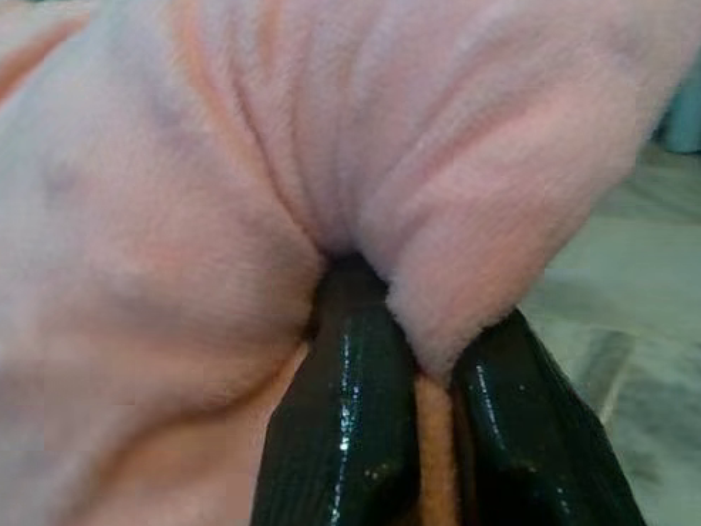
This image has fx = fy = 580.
Need the closer of point (405, 331) and point (650, 272) to the camera.
I'd say point (405, 331).
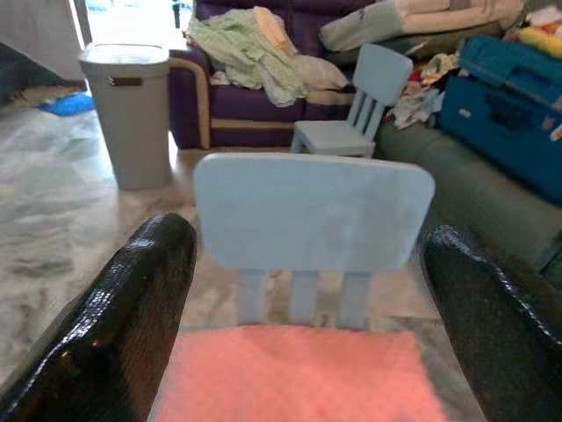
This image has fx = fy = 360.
Need the closer of point (421, 119) and point (467, 359) to the camera.
I'd say point (467, 359).
